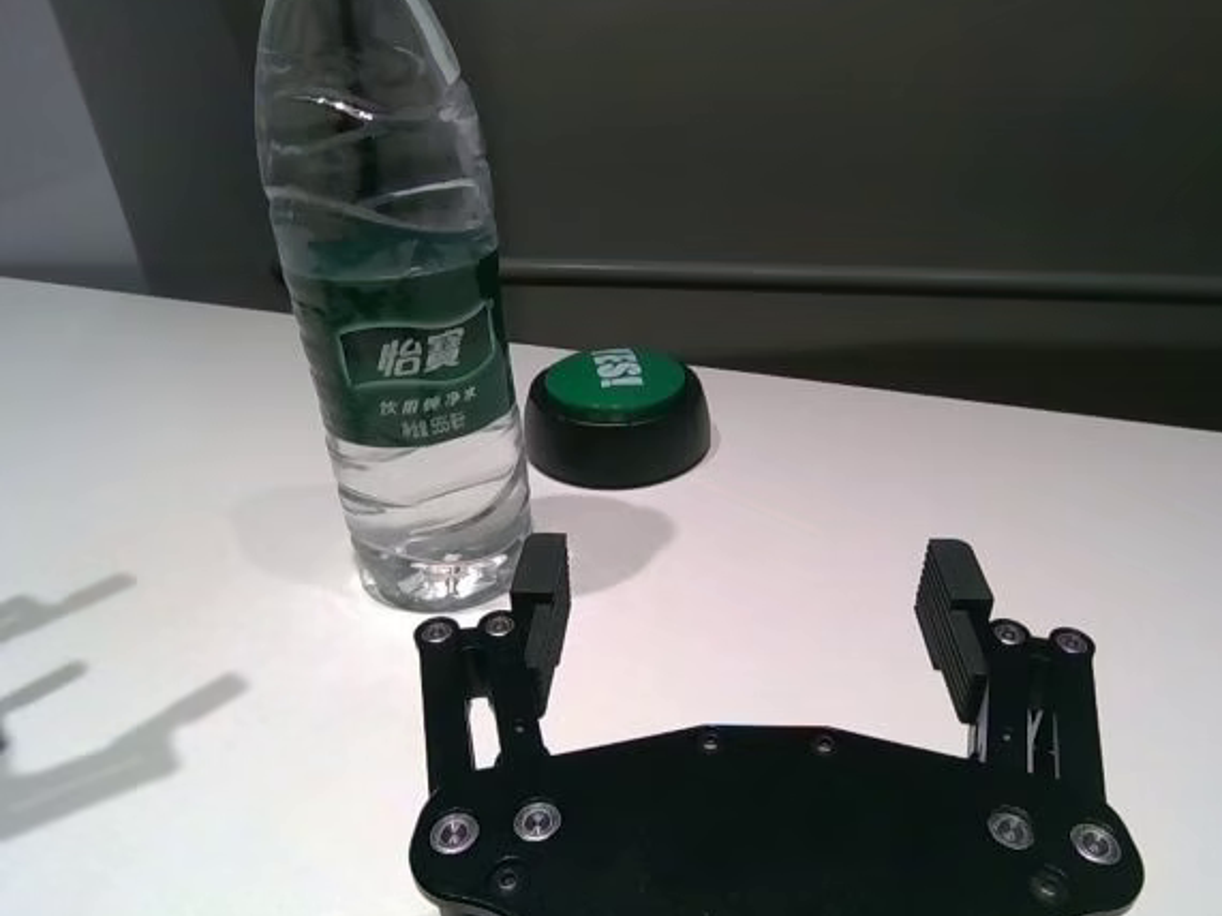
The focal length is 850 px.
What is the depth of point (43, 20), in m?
0.492
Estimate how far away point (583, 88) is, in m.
0.815
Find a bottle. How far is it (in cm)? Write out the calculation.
Position in the image: (369, 131)
Edges: (290, 288), (497, 244)
Span in pixels = √((497 - 290)² + (288 - 244)²) = 212 px
Physical span ≈ 5.7 cm
Distance from the camera = focal length × physical span / span in pixels = 850 × 5.7 / 212 = 22.9 cm
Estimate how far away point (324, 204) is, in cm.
21.3
